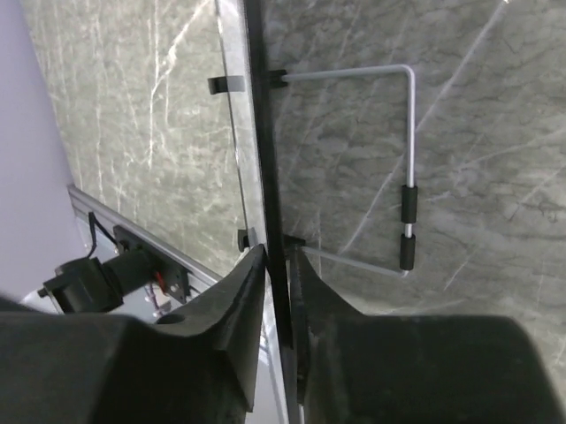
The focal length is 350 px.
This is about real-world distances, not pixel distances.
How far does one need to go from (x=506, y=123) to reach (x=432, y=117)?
0.040 meters

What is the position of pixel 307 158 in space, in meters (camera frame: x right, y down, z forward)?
(0.014, -0.043, 0.289)

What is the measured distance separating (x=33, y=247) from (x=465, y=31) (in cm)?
82.1

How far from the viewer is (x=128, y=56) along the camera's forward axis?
40.2cm

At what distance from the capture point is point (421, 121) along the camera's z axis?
0.220m

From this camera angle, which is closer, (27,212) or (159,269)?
(159,269)

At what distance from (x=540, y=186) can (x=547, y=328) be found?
0.094m

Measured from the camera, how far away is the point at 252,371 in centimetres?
10.6

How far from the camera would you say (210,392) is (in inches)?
2.49

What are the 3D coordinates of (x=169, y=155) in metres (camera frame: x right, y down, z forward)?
(-0.147, -0.066, 0.423)

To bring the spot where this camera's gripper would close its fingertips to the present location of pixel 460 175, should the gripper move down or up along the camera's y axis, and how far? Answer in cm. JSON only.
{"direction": "up", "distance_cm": 4.0}

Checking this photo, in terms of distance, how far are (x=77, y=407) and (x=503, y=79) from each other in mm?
223

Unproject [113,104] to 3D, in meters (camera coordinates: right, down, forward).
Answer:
(-0.240, -0.143, 0.468)

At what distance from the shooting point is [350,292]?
31.3 cm

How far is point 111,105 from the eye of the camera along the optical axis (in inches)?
18.53

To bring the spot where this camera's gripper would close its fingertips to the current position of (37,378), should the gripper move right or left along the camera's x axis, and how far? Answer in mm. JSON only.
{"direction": "left", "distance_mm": 17}

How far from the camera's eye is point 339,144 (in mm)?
265

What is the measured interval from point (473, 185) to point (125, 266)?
48.2 centimetres

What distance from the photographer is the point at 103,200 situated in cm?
62.1

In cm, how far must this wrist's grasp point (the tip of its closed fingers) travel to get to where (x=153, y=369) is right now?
10.8

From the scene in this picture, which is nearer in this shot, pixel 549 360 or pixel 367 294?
pixel 549 360

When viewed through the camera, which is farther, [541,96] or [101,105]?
[101,105]

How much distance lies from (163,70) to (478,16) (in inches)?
12.06

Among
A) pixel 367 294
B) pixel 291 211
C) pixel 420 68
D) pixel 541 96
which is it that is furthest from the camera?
pixel 291 211

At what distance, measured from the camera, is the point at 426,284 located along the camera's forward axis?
0.854ft

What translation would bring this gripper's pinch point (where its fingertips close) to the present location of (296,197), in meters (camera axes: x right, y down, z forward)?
(0.011, -0.030, 0.163)

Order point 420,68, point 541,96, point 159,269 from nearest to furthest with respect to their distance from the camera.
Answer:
point 541,96 < point 420,68 < point 159,269
